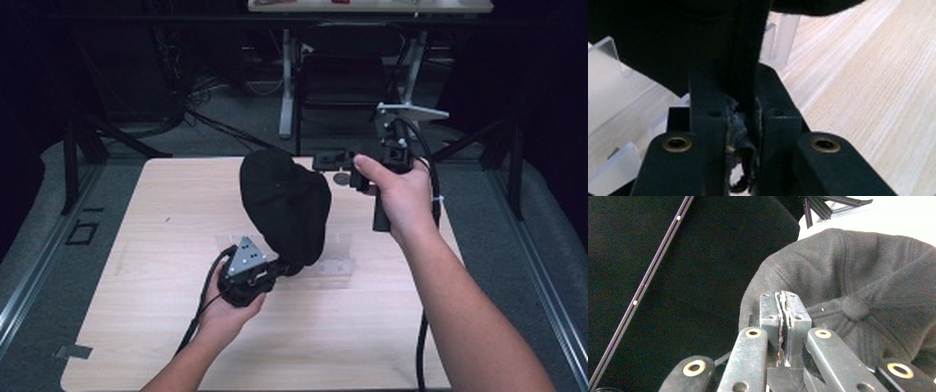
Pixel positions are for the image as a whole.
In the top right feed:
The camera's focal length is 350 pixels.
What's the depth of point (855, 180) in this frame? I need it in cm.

The camera sees point (855, 180) at a depth of 6.9 cm.

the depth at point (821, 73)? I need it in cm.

From the lens, point (821, 73) is about 30.2 cm away.

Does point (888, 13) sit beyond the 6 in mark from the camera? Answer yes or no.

yes

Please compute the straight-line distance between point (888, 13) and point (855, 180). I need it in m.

The straight-line distance between point (888, 13) and point (855, 180) is 0.336 m.

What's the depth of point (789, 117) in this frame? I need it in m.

Looking through the camera, point (789, 117) is about 0.083 m away.

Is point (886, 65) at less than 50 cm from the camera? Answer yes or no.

yes

